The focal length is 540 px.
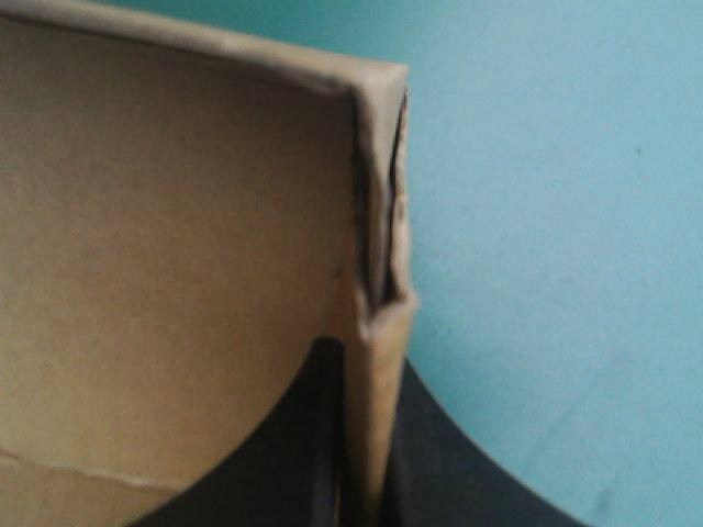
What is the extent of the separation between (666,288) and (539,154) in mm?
74

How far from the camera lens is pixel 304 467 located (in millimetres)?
72

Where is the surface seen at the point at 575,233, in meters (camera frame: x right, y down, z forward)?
(0.094, -0.002, 0.228)

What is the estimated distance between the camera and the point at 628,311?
0.222m

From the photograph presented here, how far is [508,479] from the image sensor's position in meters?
0.071

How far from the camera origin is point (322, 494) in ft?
0.217

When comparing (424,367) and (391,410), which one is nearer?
(391,410)

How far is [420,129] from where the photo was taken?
0.237 metres

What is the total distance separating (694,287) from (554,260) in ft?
0.184

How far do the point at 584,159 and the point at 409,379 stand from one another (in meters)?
0.170

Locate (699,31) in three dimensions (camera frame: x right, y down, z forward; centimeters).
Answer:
(15.1, -9.0, 23.7)

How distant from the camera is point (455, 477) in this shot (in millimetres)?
71

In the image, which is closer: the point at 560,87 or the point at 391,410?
the point at 391,410

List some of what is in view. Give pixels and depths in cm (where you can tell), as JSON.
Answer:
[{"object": "box", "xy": [166, 220]}, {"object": "grip", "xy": [297, 439], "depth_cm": 7.9}]

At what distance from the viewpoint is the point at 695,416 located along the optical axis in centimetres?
21.6

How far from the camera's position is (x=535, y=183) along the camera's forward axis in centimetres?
23.2

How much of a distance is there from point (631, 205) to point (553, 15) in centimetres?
9.0
